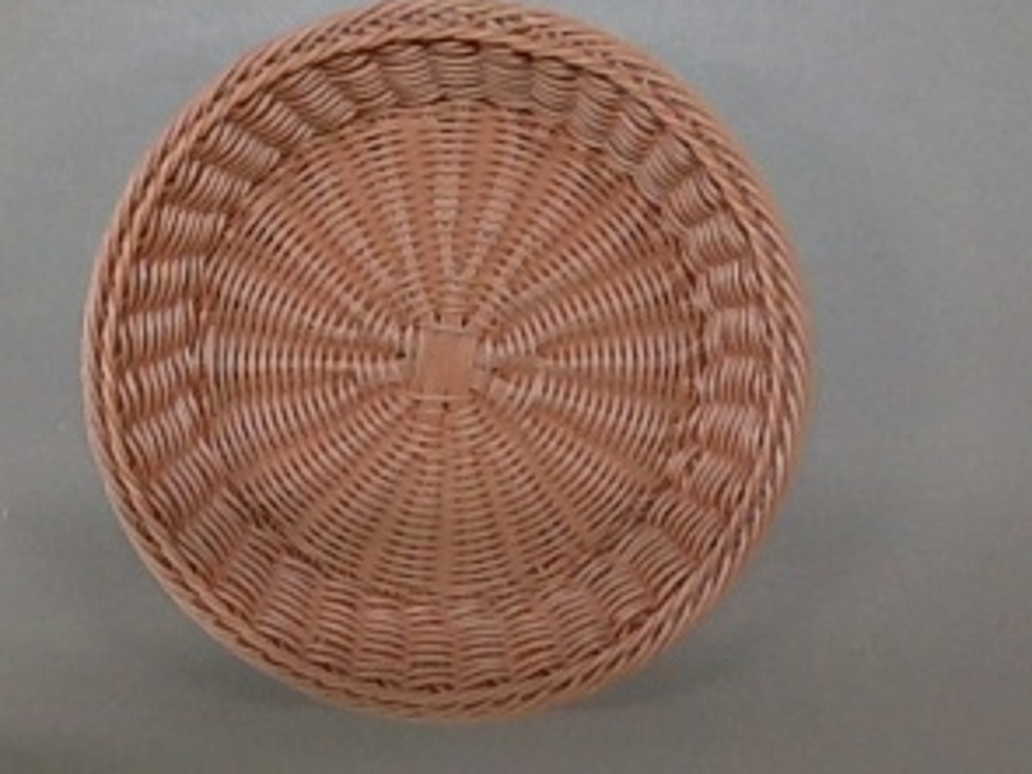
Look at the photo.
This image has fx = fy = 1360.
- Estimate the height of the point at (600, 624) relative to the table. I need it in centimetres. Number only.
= 3.6
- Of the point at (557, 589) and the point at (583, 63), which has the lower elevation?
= point at (557, 589)
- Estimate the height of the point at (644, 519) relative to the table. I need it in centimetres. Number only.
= 1.8
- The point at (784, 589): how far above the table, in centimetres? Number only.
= 0.0
